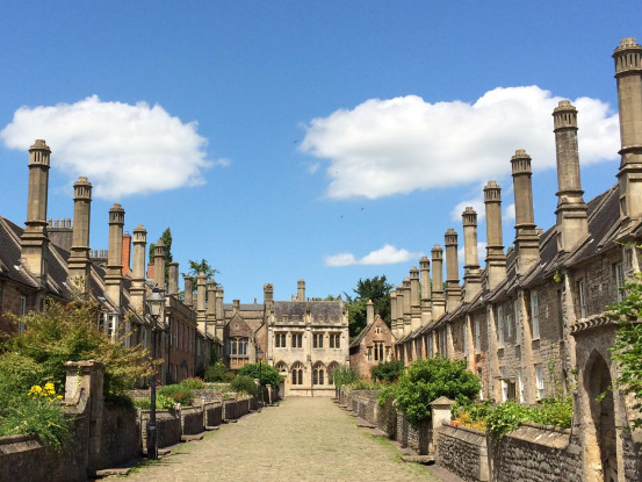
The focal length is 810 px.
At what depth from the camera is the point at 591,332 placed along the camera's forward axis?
11.7 meters

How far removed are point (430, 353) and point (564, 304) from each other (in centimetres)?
2903

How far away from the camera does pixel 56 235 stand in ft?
189

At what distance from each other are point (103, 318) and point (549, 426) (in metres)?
32.8

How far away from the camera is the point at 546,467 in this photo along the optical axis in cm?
1371

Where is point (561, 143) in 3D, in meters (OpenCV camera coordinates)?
(8.80, -3.63, 30.96)

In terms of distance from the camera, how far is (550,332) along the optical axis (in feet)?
107

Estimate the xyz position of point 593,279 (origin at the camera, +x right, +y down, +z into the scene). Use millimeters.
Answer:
(9022, 1253, 28271)

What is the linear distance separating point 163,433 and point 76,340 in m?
8.67

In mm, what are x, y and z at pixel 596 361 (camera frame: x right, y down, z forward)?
(3761, 1657, 11742)

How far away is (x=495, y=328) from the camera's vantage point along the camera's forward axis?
41018 millimetres

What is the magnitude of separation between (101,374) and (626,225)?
15991 millimetres

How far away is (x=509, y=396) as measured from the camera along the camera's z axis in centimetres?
3928

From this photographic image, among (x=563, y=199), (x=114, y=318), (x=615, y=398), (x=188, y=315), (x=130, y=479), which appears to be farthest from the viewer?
(x=188, y=315)

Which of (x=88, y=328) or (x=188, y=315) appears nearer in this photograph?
(x=88, y=328)

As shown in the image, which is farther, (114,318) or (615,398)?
(114,318)

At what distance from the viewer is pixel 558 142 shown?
102 feet

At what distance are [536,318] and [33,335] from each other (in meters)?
20.8

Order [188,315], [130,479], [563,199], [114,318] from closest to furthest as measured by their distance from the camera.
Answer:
1. [130,479]
2. [563,199]
3. [114,318]
4. [188,315]

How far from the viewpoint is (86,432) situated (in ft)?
67.1

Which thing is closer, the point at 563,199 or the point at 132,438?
the point at 132,438

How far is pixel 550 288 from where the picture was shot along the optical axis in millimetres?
32676

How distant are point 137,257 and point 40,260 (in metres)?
14.1
